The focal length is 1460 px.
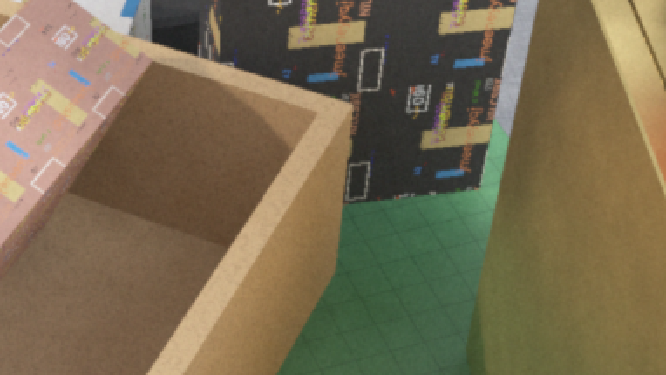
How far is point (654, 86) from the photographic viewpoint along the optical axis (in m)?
0.511

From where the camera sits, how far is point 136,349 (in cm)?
75.7

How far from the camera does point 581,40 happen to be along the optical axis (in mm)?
561

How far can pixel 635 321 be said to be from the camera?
0.502 meters

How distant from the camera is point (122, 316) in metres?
0.773

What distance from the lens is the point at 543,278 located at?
2.031ft

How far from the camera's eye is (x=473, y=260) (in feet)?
2.714

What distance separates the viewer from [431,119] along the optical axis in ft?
2.696
